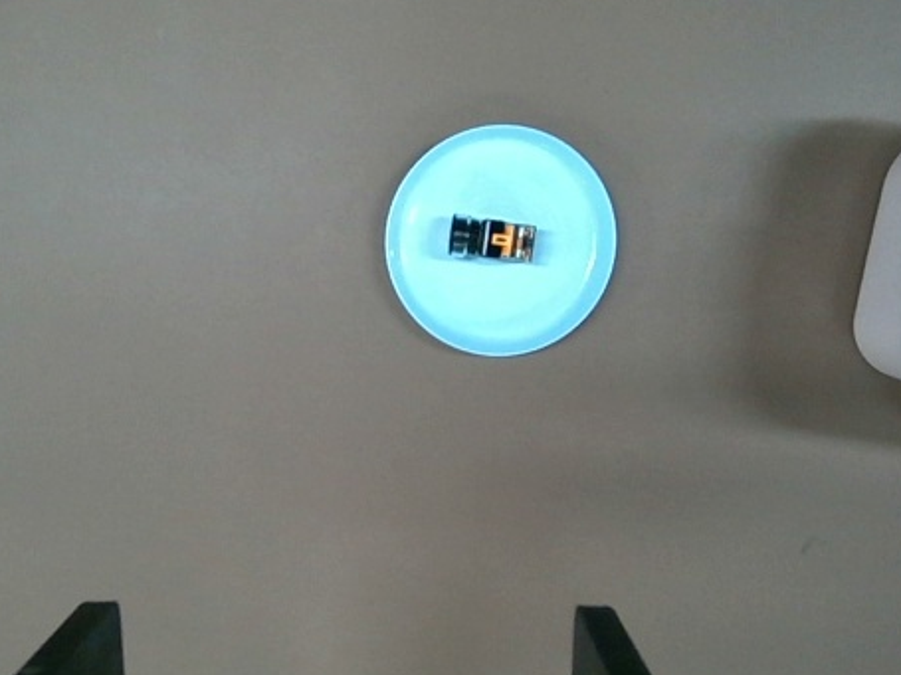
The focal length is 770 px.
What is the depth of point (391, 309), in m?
0.648
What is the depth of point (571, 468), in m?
0.659
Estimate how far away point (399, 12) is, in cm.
61.6
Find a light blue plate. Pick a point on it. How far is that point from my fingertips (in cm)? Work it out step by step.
Where the fingertips would meet: pixel (348, 648), depth ≈ 16.4 cm
Light blue plate: pixel (515, 173), depth ≈ 62.1 cm
Ahead = object depth − fingertip depth = 62.1 − 16.4 = 45.7 cm
Right of the fingertips ≈ 10.7 cm
Down from the fingertips ≈ -21.3 cm
Total distance = √(ahead² + right² + down²) = √(45.7² + 10.7² + (-21.3)²) = 51.5 cm
